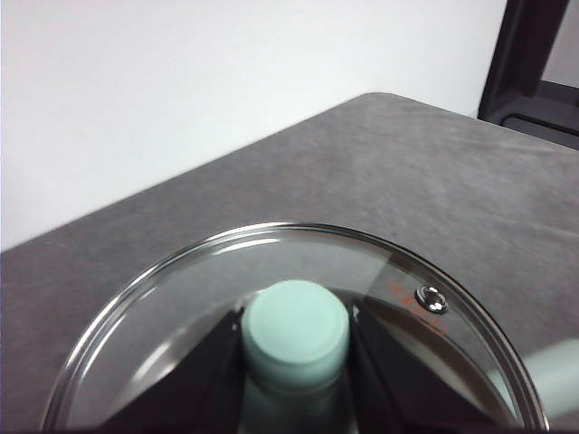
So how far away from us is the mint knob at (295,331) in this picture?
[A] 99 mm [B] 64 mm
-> A
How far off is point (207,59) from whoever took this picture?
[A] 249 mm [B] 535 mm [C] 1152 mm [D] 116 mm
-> B
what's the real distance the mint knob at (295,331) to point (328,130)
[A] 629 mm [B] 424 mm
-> A
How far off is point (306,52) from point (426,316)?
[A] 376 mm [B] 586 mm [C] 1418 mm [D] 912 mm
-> B
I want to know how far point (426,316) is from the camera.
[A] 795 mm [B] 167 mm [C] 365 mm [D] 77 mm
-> B
